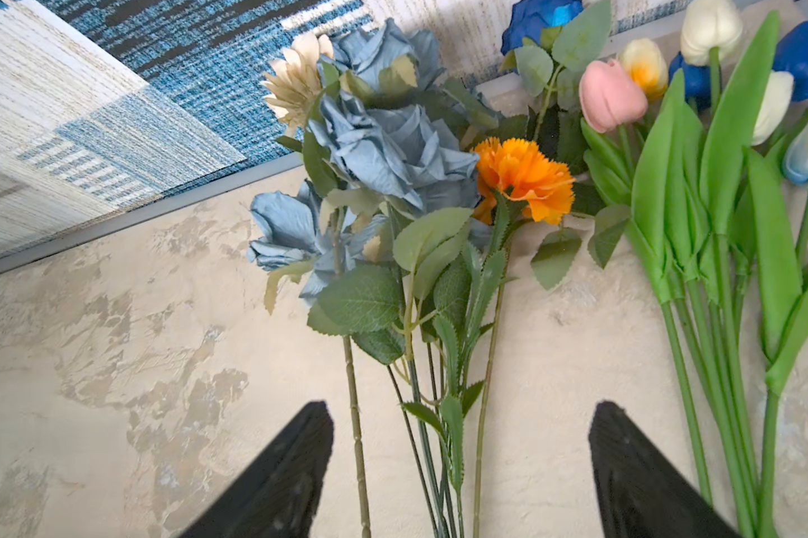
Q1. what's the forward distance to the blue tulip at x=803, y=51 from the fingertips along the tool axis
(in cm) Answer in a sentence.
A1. That'd be 18.5 cm.

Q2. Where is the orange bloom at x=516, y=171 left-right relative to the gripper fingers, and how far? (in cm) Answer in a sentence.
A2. My estimate is 3.1 cm right.

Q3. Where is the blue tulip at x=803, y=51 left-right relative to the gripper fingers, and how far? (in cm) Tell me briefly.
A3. 20.7 cm right.

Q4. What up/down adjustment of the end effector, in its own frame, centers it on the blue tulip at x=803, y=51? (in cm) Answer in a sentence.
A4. In the tool frame, the vertical correction needed to align with the blue tulip at x=803, y=51 is 6.8 cm up.

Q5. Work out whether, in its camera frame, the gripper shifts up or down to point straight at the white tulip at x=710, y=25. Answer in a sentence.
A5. Head up to aim at the white tulip at x=710, y=25.

